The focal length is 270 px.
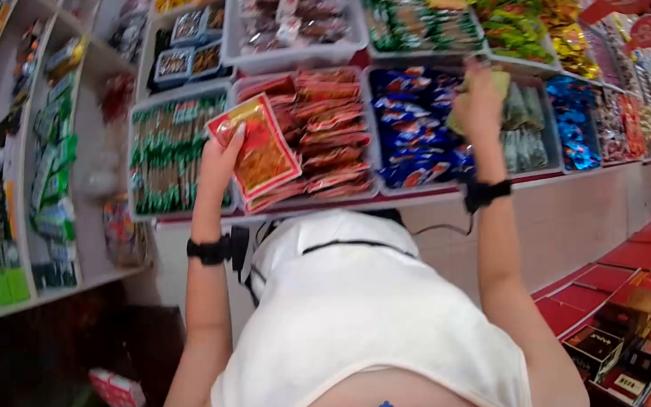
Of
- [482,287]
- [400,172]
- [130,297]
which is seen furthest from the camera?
[130,297]

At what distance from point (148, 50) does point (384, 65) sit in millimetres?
626

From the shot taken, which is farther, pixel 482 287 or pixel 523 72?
pixel 523 72

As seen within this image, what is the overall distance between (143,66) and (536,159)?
1148 mm

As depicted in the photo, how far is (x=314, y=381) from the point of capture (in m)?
0.176

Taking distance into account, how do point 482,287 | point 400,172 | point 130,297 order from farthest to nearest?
point 130,297
point 400,172
point 482,287

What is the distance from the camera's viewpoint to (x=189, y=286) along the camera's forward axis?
358 millimetres

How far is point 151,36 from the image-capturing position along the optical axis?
0.538 metres

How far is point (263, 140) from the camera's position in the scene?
384mm

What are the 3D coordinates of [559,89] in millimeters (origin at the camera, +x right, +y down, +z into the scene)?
(759, -349, 575)

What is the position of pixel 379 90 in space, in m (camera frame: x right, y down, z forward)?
(0.122, -0.251, 0.564)

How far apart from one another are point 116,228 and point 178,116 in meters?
0.986

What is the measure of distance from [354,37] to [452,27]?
0.231m

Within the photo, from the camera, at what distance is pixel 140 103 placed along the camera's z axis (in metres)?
0.533

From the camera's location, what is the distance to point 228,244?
1.304 ft

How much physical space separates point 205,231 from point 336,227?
0.198m

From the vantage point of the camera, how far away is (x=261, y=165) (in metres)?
0.391

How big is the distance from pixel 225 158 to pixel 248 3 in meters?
0.425

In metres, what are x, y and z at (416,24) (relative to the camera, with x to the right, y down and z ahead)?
(0.197, -0.379, 0.467)

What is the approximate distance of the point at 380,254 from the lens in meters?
0.325

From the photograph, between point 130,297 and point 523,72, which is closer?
point 523,72

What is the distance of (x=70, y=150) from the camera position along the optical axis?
0.645 m
